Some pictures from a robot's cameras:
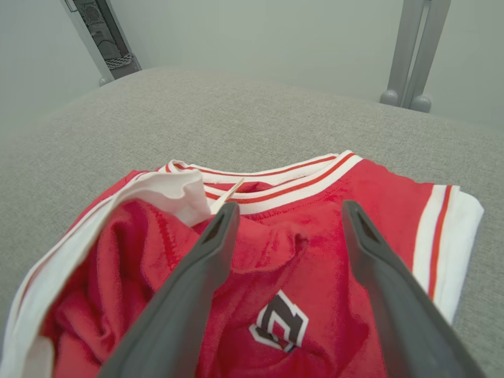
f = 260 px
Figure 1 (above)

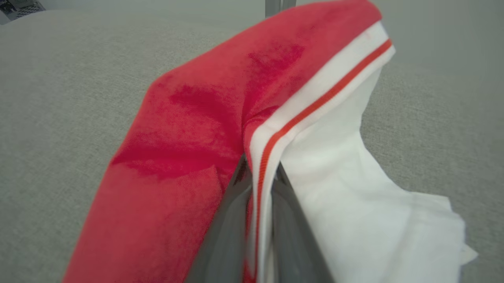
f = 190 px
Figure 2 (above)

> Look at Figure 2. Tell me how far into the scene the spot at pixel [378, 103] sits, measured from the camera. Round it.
18cm.
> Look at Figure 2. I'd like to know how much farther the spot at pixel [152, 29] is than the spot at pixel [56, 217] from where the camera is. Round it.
13cm.
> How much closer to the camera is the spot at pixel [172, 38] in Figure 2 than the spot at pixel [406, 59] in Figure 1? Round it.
25cm.
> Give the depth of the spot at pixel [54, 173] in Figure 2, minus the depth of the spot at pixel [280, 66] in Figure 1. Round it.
-55cm.
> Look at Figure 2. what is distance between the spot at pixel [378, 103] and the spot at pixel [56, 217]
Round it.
27cm.
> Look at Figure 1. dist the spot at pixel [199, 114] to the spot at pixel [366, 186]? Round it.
22cm.
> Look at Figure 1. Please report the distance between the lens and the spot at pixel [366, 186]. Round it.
18cm.
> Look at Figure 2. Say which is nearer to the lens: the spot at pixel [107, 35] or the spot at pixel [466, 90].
The spot at pixel [466, 90].
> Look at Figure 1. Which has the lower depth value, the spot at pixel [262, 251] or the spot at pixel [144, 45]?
The spot at pixel [262, 251].
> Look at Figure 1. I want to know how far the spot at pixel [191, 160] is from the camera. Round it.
26cm.
